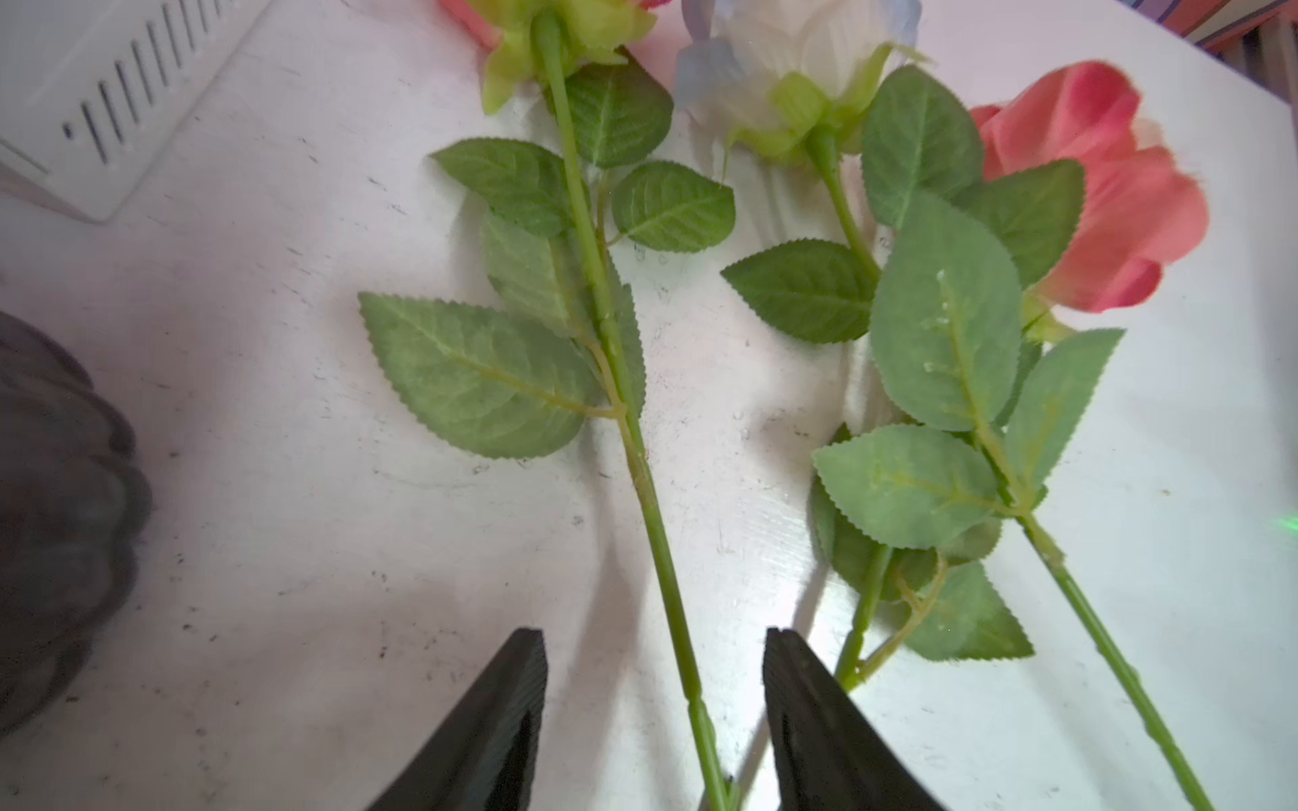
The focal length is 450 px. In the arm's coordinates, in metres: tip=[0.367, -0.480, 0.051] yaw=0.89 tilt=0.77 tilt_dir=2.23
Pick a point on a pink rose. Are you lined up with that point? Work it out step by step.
Pink rose: pixel (1070, 116)
Going straight down, the gripper lands at: (626, 627)
Error right in the picture ≈ 0.128 m
Error up in the picture ≈ 0.137 m
Picture right, in the arm's axes = (cos(yaw), sin(yaw)) = (cos(0.89), sin(0.89)) = (0.629, 0.777)
Picture up, in the arm's axes = (-sin(yaw), cos(yaw)) = (-0.777, 0.629)
Move = error right × picture right + error up × picture up = 0.128 × (0.629, 0.777) + 0.137 × (-0.777, 0.629) = (-0.026, 0.186) m
Target = tip + move = (0.367, -0.480) + (-0.026, 0.186) = (0.341, -0.294) m
Length of the move = √((-0.026)² + 0.186²) = 0.188 m
Lined up (within 0.02 m)? 0.188 ≥ 0.02, so no
